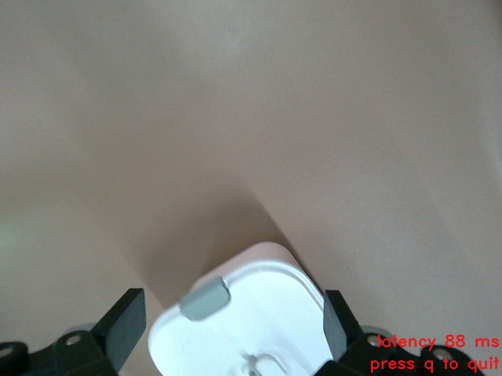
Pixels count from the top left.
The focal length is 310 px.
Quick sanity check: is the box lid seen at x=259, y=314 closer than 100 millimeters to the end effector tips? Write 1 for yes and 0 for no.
0
